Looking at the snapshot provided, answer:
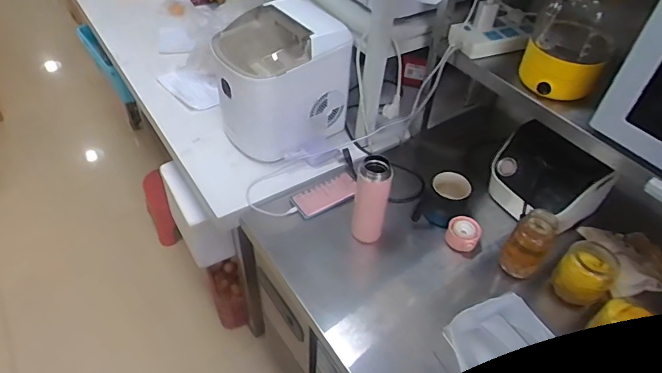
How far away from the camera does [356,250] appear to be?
96.9 centimetres

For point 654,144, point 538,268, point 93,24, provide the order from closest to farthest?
point 654,144
point 538,268
point 93,24

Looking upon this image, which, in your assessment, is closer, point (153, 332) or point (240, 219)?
point (240, 219)

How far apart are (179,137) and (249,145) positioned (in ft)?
0.672

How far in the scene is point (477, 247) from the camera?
954 mm

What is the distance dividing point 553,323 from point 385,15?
0.712 metres

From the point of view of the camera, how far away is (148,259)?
1.713m

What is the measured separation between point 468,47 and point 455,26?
0.214 ft

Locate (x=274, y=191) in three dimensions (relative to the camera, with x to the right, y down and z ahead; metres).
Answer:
(-0.131, 0.012, 1.045)

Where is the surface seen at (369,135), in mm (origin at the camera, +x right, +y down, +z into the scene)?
(98, -129, 1144)

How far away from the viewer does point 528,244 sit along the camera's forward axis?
0.838 metres

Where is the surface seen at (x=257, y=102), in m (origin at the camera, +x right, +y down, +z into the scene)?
(-0.160, -0.182, 0.992)

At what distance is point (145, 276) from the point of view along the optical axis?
1.684 meters

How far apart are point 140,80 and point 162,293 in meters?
0.799

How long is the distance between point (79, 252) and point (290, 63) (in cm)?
110.1

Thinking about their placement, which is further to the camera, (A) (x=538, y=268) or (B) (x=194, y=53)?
(B) (x=194, y=53)

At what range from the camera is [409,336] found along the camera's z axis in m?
0.837

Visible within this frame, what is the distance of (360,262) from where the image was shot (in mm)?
955

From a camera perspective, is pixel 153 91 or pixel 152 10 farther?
pixel 152 10

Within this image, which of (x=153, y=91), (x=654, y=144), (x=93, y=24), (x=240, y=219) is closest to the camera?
(x=654, y=144)

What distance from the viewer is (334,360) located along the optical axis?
0.810 metres

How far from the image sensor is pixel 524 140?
35.62 inches

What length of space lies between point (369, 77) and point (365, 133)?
0.147m
